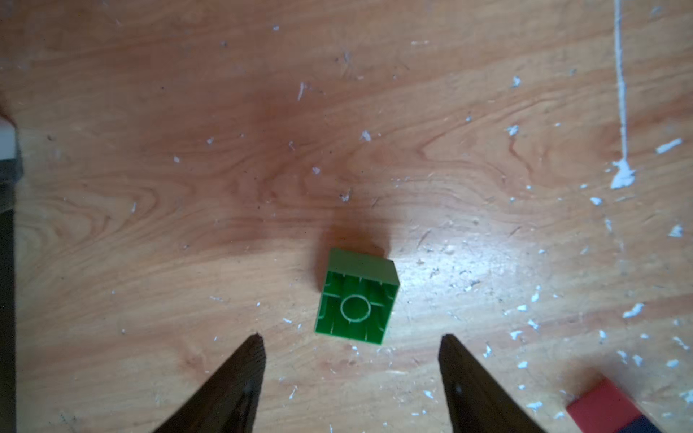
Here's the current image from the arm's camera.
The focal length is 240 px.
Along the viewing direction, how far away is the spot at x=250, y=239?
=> Estimated at 12.2cm.
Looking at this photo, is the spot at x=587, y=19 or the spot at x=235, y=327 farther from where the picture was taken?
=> Probably the spot at x=235, y=327.
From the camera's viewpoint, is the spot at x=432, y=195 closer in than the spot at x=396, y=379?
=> Yes
